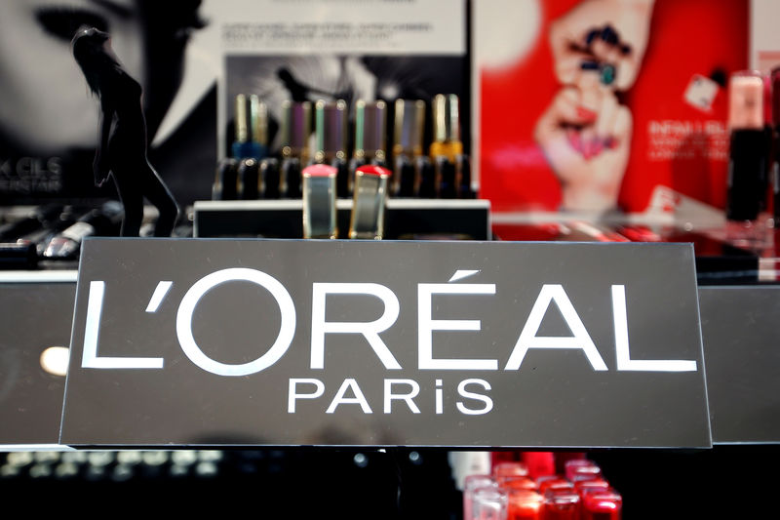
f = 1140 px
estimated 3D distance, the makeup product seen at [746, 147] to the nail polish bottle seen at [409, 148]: 9 in
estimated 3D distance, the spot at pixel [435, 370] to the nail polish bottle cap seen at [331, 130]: 16 in
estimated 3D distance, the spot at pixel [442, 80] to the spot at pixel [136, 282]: 18 in
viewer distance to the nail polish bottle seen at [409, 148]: 31 in
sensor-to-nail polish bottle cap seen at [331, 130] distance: 32 in
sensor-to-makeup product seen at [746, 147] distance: 31 in
